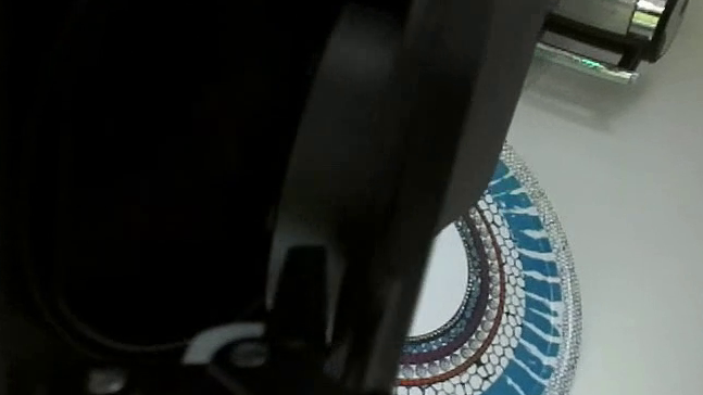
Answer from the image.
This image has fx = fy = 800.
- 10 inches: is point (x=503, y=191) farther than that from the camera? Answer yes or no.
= yes
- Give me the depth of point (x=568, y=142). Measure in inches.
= 40.5
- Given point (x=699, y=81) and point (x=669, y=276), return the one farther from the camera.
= point (x=699, y=81)
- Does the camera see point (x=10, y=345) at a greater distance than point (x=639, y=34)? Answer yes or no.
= no
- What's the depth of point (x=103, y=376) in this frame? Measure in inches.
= 4.3
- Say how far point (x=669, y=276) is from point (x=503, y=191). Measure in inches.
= 8.2
